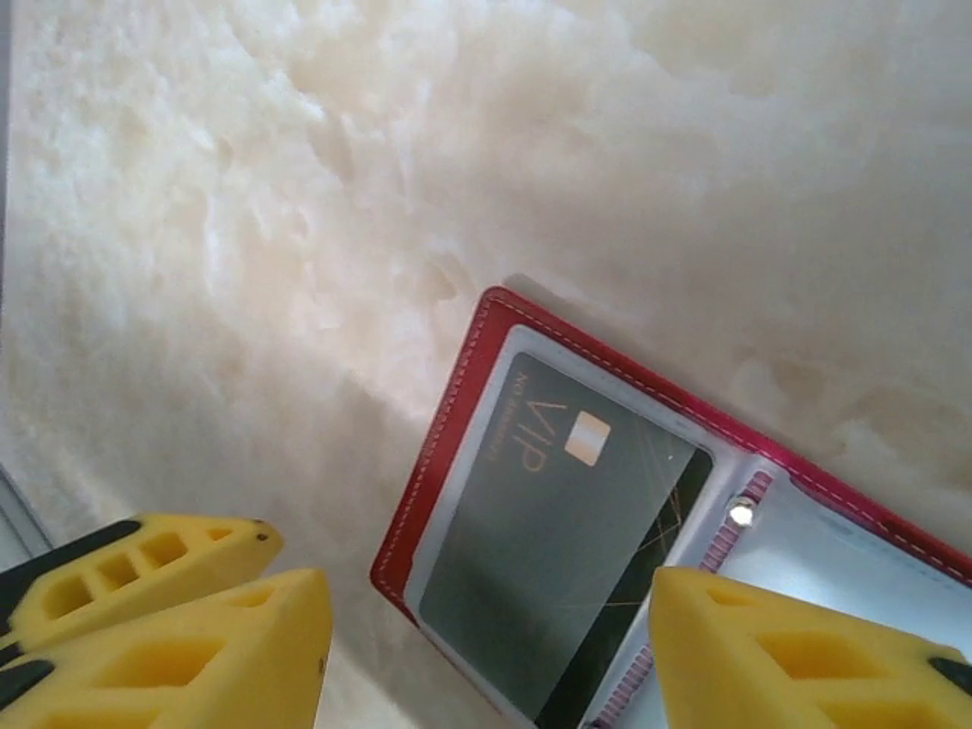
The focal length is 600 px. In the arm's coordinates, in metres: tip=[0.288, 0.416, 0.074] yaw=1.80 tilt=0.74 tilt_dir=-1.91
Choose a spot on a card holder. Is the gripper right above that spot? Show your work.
Card holder: at (770, 523)
Spot straight below the gripper: (630, 513)
Offset right in the image ≈ 0.028 m
Offset up in the image ≈ 0.002 m
Image right, in the arm's axes = (cos(yaw), sin(yaw)) = (cos(1.80), sin(1.80)) = (-0.227, 0.974)
Image up, in the arm's axes = (-sin(yaw), cos(yaw)) = (-0.974, -0.227)
Move = offset right × image right + offset up × image up = 0.028 × (-0.227, 0.974) + 0.002 × (-0.974, -0.227) = (-0.008, 0.027) m
Goal = tip + move = (0.288, 0.416) + (-0.008, 0.027) = (0.280, 0.443) m
Length of the move = √((-0.008)² + 0.027²) = 0.028 m
Lined up (within 0.02 m)? 0.028 ≥ 0.02, so no
